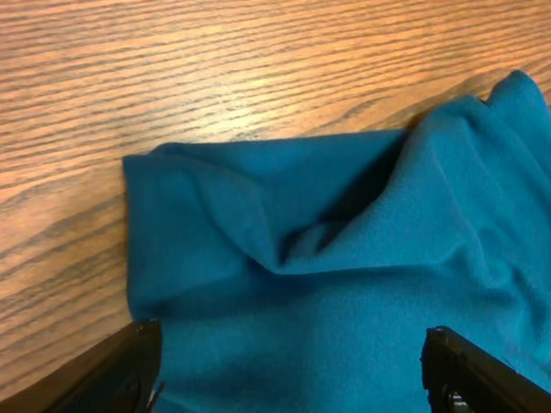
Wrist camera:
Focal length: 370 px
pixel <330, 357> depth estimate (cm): 16.7
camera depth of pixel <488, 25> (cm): 23.5
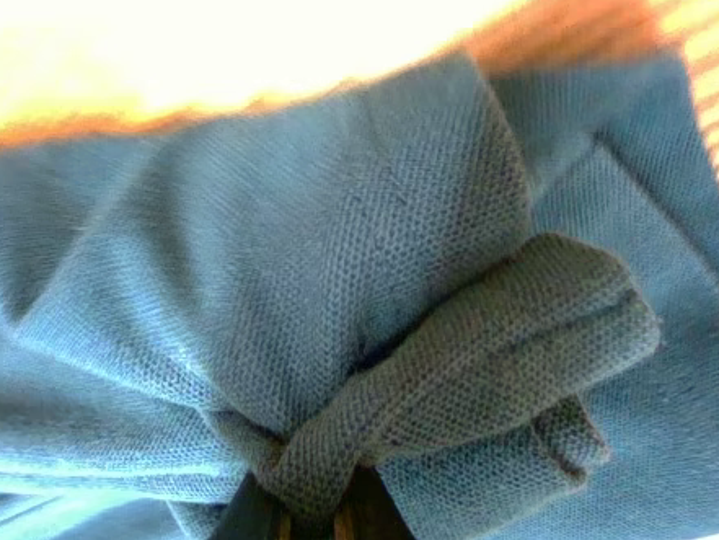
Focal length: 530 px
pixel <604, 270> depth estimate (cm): 9.5
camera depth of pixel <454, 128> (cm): 10.4
